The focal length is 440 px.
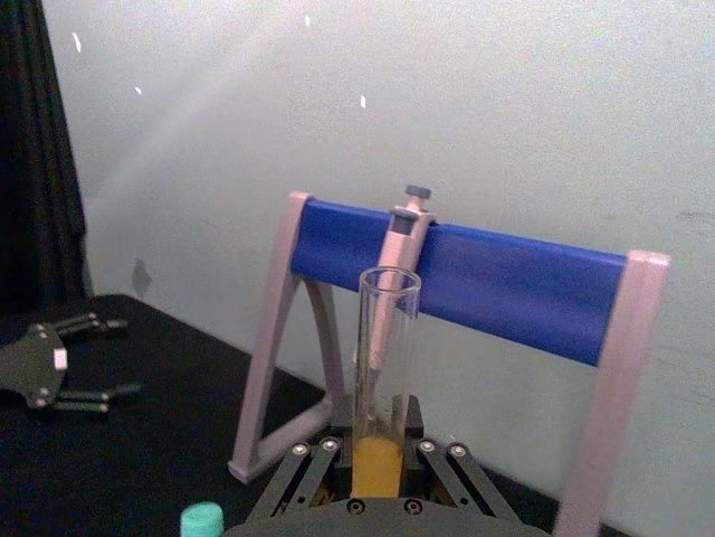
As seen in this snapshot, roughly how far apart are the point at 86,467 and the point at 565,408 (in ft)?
1.520

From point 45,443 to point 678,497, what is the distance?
597 millimetres

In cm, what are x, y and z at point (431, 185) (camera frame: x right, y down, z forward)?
(7.7, -8.4, 43.9)

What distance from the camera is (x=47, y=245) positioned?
87.2 centimetres

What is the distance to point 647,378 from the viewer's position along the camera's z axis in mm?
360

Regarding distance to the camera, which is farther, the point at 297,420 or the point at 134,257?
the point at 134,257

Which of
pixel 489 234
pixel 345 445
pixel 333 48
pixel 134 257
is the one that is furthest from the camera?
pixel 134 257

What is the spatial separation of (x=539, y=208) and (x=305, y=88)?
0.294 metres

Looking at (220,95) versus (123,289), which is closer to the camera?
(220,95)

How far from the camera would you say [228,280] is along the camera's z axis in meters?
0.670

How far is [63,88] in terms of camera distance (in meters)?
0.831

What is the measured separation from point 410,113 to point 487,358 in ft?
0.841

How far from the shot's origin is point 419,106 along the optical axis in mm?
428

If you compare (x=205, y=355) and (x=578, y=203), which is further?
(x=205, y=355)

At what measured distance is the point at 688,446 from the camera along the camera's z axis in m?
0.353

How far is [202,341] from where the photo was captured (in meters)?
0.694

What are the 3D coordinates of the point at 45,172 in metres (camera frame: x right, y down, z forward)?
(-0.602, -0.187, 0.847)

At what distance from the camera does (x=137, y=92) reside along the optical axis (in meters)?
0.699

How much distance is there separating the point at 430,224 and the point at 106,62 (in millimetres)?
691

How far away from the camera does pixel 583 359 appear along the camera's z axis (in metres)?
0.265

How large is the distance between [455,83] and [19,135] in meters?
0.840

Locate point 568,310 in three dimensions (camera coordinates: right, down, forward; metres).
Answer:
(0.131, 0.026, 0.270)

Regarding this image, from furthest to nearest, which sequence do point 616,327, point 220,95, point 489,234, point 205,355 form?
point 205,355
point 220,95
point 489,234
point 616,327
